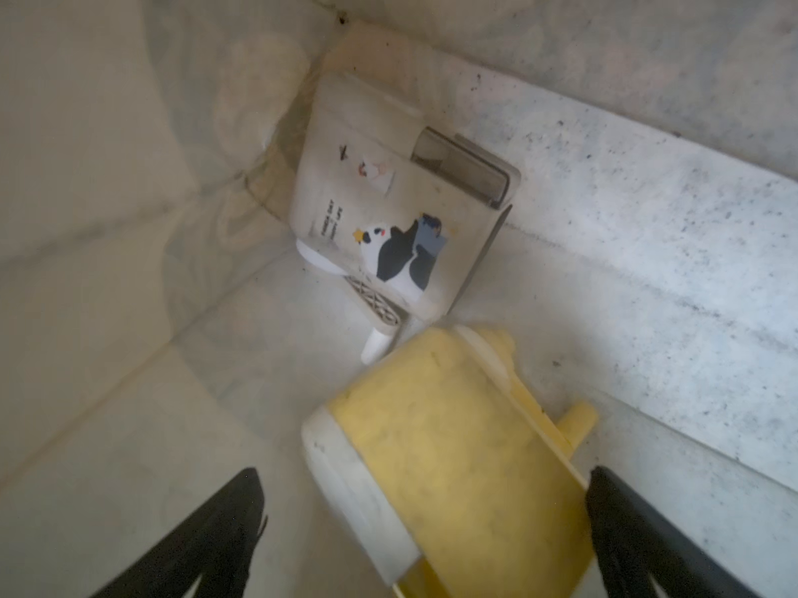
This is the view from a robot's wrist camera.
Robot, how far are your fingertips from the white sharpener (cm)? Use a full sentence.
The distance separating the white sharpener from the fingertips is 8.9 centimeters.

